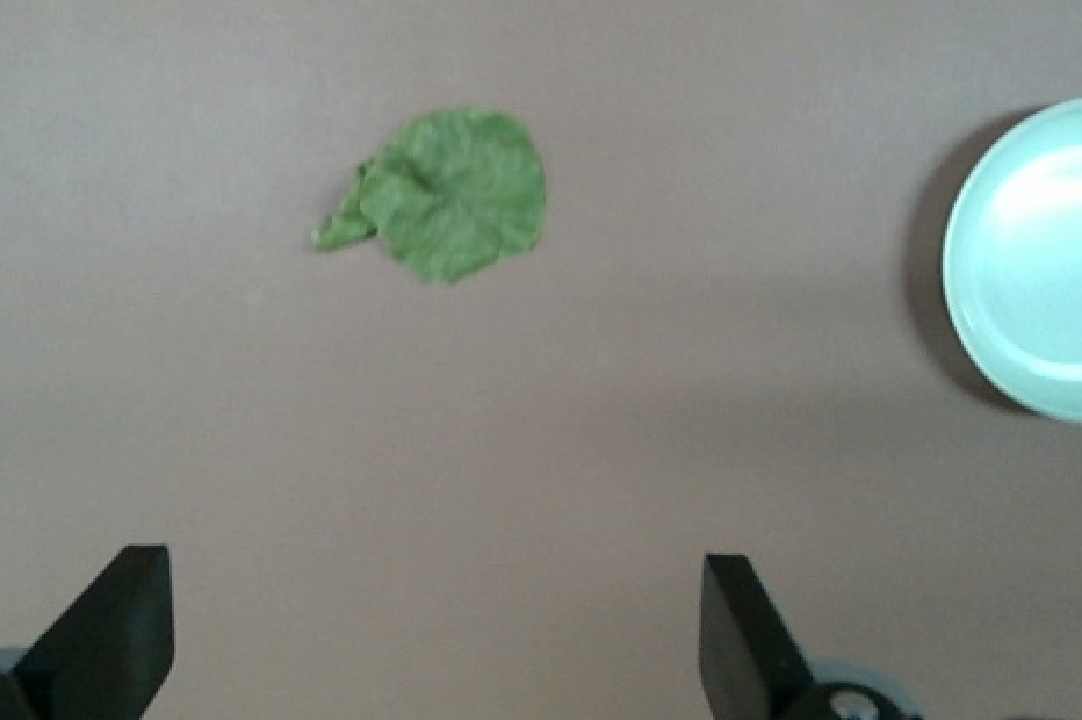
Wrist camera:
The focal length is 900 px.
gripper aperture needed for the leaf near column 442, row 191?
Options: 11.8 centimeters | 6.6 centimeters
11.8 centimeters
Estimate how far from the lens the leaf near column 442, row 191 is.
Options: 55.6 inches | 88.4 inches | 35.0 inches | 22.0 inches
22.0 inches
